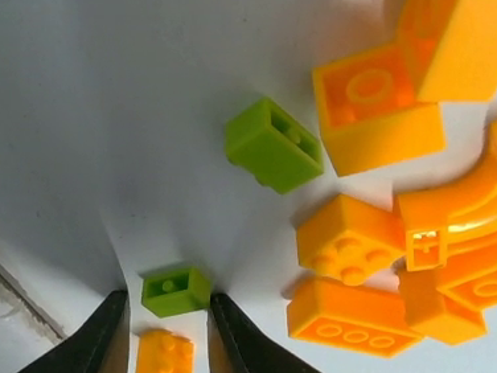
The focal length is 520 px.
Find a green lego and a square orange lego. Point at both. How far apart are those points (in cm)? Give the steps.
Green lego: pixel (268, 143), depth ≈ 8.7 cm
Square orange lego: pixel (331, 314), depth ≈ 12.8 cm
Offset in the image plane ≈ 4.2 cm
Depth offset = 12.8 − 8.7 = 4.1 cm
Total distance = √(offset in the image plane² + depth offset²) = √(4.2² + 4.1²) = 5.9 cm
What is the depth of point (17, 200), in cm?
11.6
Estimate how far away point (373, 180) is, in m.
0.10
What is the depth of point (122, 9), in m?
0.08
